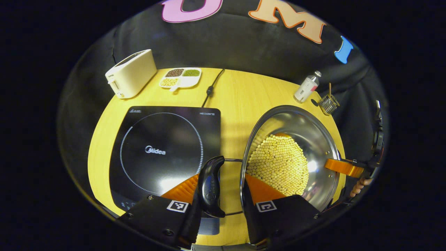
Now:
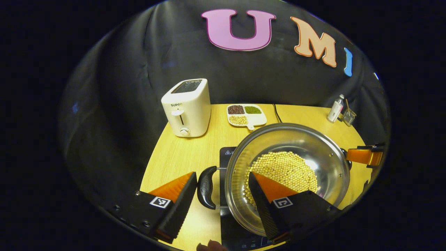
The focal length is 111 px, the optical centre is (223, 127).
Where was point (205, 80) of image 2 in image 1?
[147, 51]
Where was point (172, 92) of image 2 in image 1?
[117, 65]
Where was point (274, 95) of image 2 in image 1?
[223, 60]
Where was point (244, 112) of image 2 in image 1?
[180, 75]
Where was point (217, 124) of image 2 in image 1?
[151, 87]
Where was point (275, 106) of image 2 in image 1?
[223, 70]
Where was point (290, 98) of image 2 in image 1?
[247, 65]
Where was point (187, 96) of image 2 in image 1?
[119, 69]
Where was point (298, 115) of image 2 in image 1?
[246, 83]
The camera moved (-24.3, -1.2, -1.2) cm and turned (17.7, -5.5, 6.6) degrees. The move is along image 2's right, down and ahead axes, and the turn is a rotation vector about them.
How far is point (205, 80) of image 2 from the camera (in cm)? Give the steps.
Same point in image 1: (147, 51)
Lens distortion: too large to triangulate
Depth ≈ 38.8 cm
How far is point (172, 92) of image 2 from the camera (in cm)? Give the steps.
Same point in image 1: (117, 65)
Lens distortion: too large to triangulate
Depth ≈ 31.2 cm
